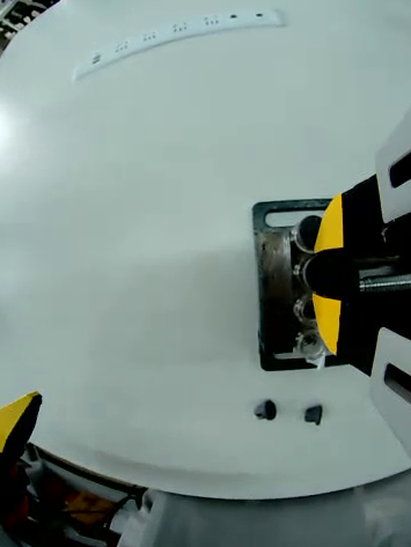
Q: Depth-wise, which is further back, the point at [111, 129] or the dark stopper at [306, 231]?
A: Farther: the point at [111, 129]
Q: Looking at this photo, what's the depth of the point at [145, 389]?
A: Roughly 0.217 m from the viewpoint.
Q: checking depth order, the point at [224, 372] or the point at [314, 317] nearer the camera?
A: The point at [314, 317] is closer to the camera.
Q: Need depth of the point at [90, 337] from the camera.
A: It's roughly 0.229 m from the lens.
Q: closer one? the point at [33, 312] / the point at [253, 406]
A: Should be the point at [253, 406].
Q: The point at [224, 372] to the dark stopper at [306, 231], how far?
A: They're about 0.138 m apart.
